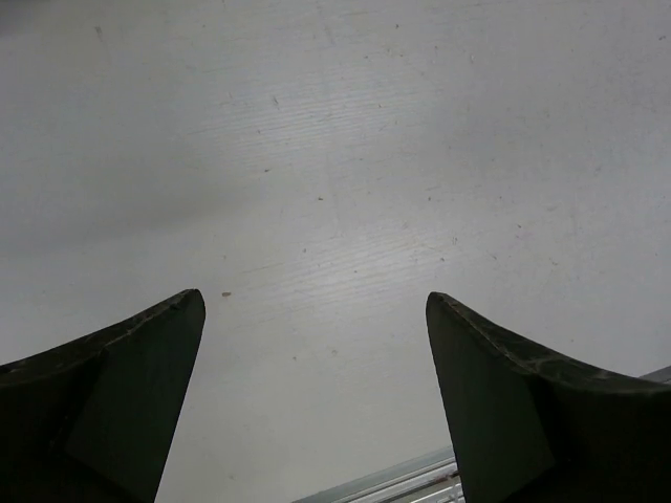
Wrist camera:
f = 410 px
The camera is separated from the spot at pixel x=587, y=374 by 7.5 cm.
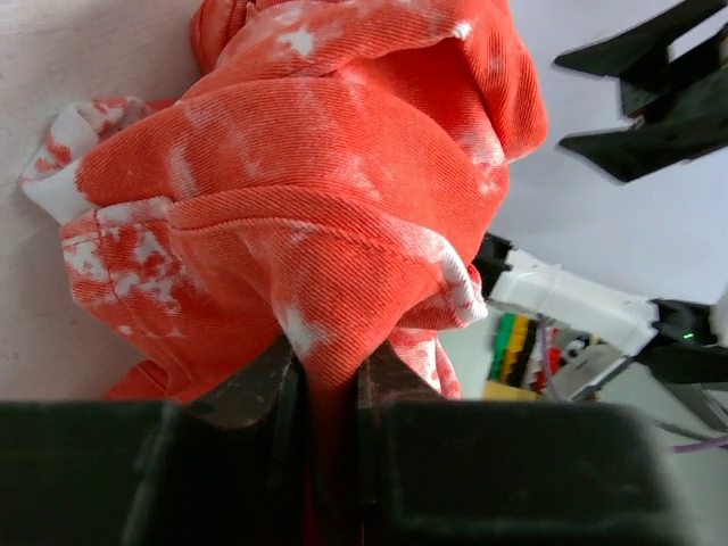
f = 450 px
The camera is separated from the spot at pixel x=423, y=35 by 11.0 cm.
